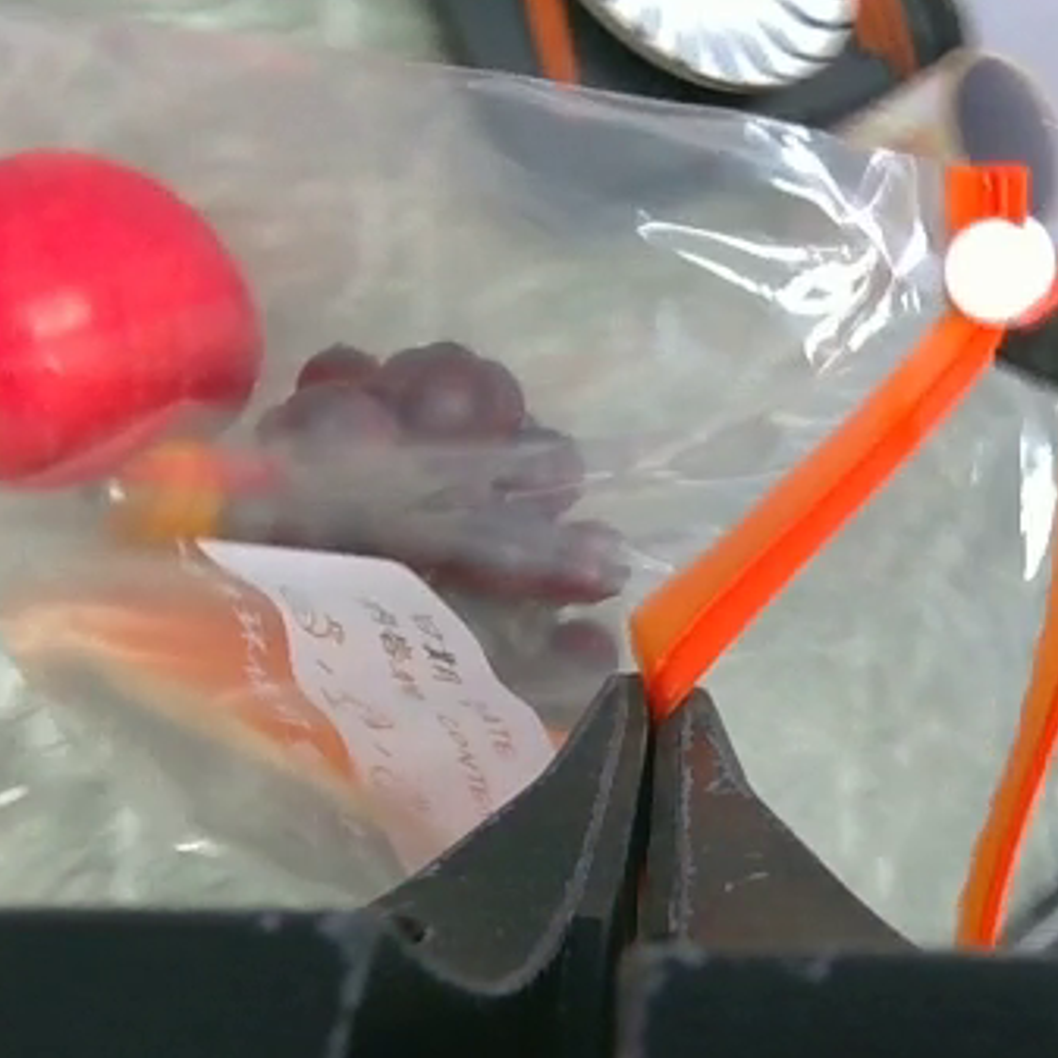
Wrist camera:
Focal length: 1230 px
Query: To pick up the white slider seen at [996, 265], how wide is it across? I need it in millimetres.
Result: 24 millimetres, roughly.
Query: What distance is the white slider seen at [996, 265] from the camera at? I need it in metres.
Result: The white slider seen at [996, 265] sits about 0.247 metres away.
